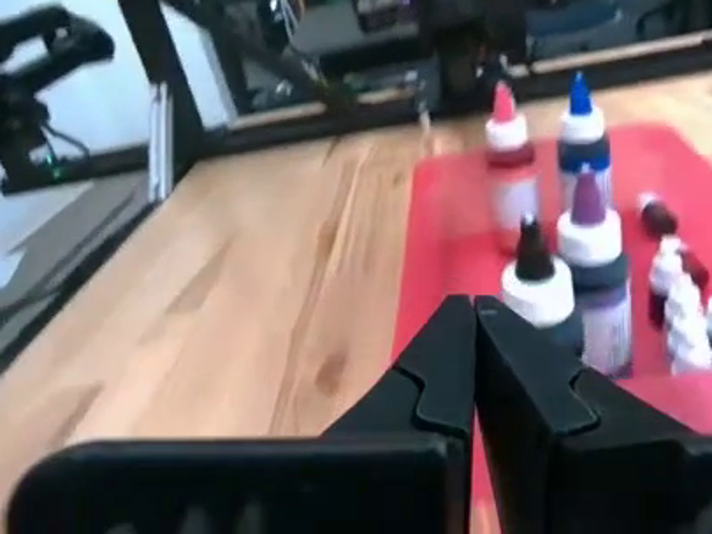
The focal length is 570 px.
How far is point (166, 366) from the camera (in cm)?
38.6
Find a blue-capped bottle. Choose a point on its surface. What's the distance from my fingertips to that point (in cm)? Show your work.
Where the fingertips would meet: at (479, 317), depth ≈ 10.9 cm
Blue-capped bottle: at (582, 139), depth ≈ 36.7 cm
Ahead = object depth − fingertip depth = 36.7 − 10.9 = 25.8 cm
Right of the fingertips ≈ 9.1 cm
Down from the fingertips ≈ -7.0 cm
Straight-line distance = √(ahead² + right² + down²) = √(25.8² + 9.1² + (-7.0)²) = 28.2 cm
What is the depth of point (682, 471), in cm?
3.7
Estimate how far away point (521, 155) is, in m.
0.380
